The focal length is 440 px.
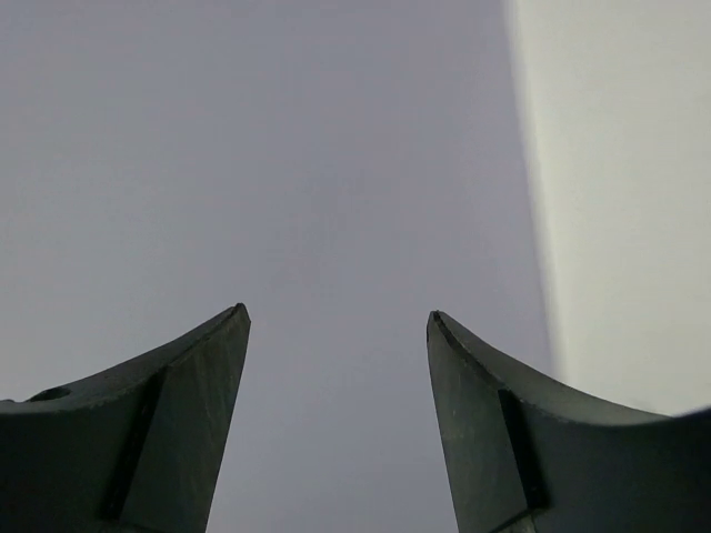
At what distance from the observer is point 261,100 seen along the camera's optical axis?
0.576m

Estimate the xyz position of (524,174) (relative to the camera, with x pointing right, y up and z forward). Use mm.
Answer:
(234, 129, 592)

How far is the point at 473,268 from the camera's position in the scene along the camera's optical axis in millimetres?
595

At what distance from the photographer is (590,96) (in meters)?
0.431

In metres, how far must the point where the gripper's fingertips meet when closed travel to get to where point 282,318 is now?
0.451

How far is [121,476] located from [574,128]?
20.33 inches

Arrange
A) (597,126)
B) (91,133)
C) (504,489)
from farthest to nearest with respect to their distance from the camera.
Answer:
(91,133)
(597,126)
(504,489)

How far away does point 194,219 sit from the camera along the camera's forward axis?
578 mm

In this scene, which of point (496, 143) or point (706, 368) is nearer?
point (706, 368)

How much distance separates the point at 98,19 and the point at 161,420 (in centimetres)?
66.4

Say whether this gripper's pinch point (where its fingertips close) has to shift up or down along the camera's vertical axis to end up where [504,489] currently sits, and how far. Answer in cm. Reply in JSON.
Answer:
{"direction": "down", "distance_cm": 2.0}

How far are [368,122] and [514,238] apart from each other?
0.254 m

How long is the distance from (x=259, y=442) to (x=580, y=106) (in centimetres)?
56.7

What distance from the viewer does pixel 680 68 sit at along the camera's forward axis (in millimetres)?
322

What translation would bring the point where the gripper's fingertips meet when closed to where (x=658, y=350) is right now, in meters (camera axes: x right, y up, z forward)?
(0.285, -0.057, 0.245)

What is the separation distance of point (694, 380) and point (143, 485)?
16.86 inches

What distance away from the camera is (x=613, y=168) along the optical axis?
0.415m

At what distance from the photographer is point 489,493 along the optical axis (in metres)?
0.083

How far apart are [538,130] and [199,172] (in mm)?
441

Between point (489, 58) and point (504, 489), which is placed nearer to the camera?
point (504, 489)

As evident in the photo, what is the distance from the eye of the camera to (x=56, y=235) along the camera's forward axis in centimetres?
56.9

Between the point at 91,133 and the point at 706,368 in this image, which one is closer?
the point at 706,368

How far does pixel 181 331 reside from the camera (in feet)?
1.901

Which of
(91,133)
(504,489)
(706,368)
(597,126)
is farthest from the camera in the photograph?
(91,133)

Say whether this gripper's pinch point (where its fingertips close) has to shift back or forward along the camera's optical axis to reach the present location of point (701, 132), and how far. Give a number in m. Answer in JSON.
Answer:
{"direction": "forward", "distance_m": 0.165}

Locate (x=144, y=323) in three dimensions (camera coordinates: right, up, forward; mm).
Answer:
(-280, -73, 579)

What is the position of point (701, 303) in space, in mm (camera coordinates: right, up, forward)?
(273, -27, 337)
